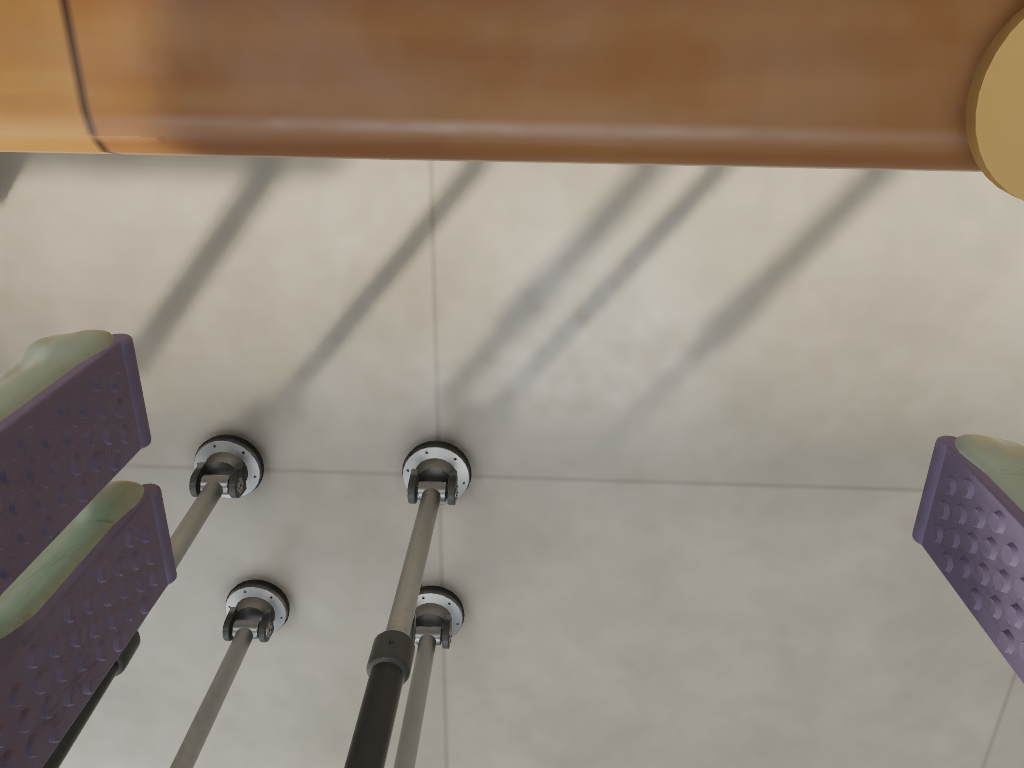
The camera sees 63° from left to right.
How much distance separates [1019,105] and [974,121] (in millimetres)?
12

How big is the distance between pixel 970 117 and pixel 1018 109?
12 millimetres

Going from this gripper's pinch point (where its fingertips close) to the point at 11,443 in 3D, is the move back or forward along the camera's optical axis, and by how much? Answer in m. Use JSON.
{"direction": "back", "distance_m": 0.034}

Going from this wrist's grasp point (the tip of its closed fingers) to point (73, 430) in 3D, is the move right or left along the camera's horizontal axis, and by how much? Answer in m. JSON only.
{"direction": "left", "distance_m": 0.061}

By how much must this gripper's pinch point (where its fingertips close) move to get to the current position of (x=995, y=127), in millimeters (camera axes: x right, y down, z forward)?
(129, -84, 97)

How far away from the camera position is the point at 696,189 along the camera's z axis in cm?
101.5

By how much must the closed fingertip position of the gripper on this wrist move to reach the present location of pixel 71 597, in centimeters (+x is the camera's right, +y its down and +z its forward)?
(-6.2, 1.4, -2.1)

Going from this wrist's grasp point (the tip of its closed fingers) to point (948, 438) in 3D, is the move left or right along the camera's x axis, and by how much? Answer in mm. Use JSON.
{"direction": "right", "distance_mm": 62}

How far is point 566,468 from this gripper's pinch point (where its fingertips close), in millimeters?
1060

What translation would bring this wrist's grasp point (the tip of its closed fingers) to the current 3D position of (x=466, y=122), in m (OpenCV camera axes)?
(-0.017, -0.089, 0.108)

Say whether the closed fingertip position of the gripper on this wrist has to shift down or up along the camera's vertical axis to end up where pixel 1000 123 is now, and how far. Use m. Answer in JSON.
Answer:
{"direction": "up", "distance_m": 0.085}

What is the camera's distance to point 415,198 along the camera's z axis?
1.031 meters

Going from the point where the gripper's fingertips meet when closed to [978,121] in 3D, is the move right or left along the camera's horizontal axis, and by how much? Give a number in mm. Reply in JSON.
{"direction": "right", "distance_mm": 124}

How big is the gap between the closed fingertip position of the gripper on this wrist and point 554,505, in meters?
1.092

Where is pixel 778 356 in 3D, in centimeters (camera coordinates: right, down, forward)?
(35.2, -3.6, 110.1)

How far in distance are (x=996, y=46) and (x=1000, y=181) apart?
0.036 metres

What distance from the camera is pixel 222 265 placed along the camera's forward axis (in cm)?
107.6

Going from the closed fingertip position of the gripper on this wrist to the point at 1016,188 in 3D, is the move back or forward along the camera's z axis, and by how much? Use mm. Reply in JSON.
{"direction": "forward", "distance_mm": 104}

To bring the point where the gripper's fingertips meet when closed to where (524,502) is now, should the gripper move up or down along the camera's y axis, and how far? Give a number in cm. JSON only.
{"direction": "down", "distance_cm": 15.8}

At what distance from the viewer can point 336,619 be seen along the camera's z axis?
1312mm
